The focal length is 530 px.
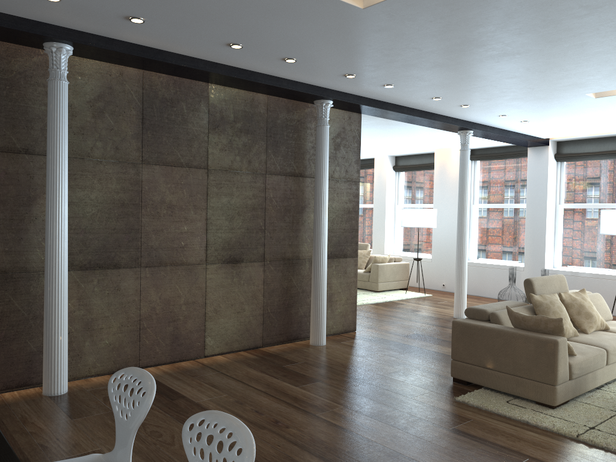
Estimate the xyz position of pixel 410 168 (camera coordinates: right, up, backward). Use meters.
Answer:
(2.35, 1.44, -12.25)

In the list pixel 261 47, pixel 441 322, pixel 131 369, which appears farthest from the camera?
pixel 441 322

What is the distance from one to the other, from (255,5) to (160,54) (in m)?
1.43

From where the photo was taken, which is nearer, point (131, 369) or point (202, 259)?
point (131, 369)

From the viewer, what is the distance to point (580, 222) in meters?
9.50

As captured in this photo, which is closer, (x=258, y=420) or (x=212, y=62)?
(x=258, y=420)

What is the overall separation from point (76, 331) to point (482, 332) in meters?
3.65

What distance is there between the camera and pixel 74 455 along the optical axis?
335 cm

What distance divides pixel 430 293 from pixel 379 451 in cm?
768

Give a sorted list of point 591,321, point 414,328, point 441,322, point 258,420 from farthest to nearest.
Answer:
1. point 441,322
2. point 414,328
3. point 591,321
4. point 258,420

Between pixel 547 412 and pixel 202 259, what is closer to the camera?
pixel 547 412

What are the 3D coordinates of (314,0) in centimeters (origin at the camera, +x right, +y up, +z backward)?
(4, 156, -363)

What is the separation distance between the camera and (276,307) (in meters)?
6.27

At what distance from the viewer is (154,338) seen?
5.30 metres

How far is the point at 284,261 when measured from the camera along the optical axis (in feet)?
20.7

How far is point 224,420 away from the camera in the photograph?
1.84 m

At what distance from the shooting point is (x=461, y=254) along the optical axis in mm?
8216

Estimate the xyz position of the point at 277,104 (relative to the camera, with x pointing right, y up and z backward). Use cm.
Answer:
(-35, 146, -618)

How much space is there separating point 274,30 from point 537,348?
11.0 feet

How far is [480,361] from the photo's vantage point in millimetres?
4786

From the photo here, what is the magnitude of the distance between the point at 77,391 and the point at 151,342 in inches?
35.4

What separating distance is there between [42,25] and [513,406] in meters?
4.82

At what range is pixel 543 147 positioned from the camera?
966 centimetres
